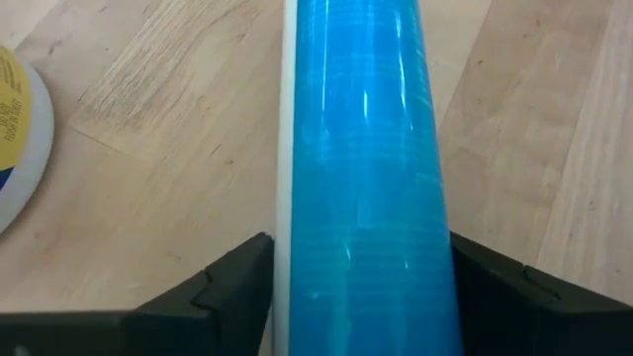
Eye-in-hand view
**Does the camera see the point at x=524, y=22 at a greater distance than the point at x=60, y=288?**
Yes

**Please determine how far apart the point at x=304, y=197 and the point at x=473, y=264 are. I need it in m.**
The distance of the point at x=304, y=197 from the point at x=473, y=264 is about 0.045 metres.

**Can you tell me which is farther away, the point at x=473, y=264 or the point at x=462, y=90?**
Of the pair the point at x=473, y=264 and the point at x=462, y=90, the one farther out is the point at x=462, y=90.

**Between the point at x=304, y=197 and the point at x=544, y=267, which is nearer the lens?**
Of the point at x=544, y=267 and the point at x=304, y=197, the camera is closer to the point at x=304, y=197.

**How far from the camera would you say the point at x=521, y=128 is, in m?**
The distance from the camera to the point at x=521, y=128 is 0.124 metres.

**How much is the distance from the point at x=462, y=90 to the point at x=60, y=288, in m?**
The distance from the point at x=462, y=90 to the point at x=60, y=288 is 0.168 metres.

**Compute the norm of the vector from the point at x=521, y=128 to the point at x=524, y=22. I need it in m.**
The distance of the point at x=521, y=128 from the point at x=524, y=22 is about 0.053 metres.

